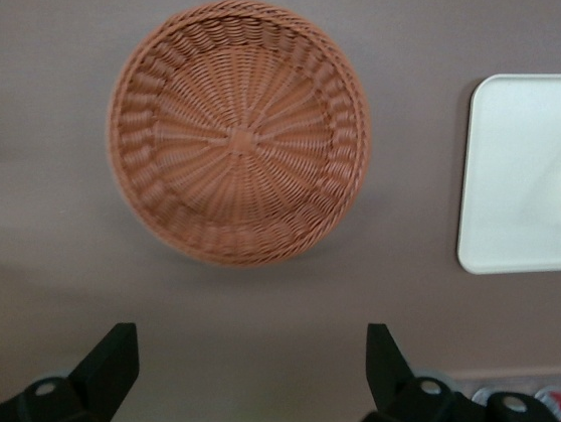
**Question:** Depth reading at the spot at (129,229) in centimetres? Roughly is fine. Write numbers in words.
**Answer:** Fifty centimetres.

**Question:** In this picture, how far from the camera is the spot at (44,259) in centimetres? Roughly is fine. Write numbers in words.
**Answer:** Fifty centimetres.

**Question:** In the actual world, the spot at (448,314) is how far from the spot at (190,368) in centimetres? Roughly is fine. Write numbers in words.
**Answer:** Thirty-eight centimetres.

**Question:** distance camera the spot at (346,159)
(Unit: centimetres) Roughly is fine. Write numbers in words.
**Answer:** Forty-six centimetres.

**Question:** Estimate how far from the lens the spot at (190,368) is. (Unit: centimetres) Roughly is fine. Write numbers in words.
**Answer:** Fifty-five centimetres.

